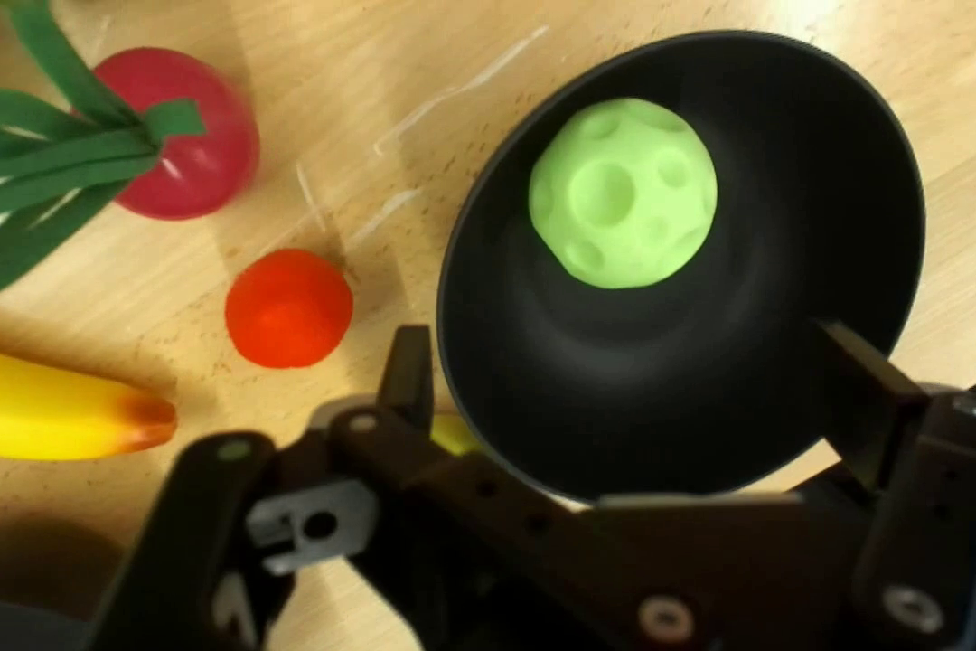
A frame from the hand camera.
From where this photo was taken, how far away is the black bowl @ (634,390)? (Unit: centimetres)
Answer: Depth: 29.8 cm.
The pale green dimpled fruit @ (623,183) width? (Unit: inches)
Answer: Around 2.4 in across.
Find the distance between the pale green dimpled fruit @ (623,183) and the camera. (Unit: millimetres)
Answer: It's about 207 mm away.
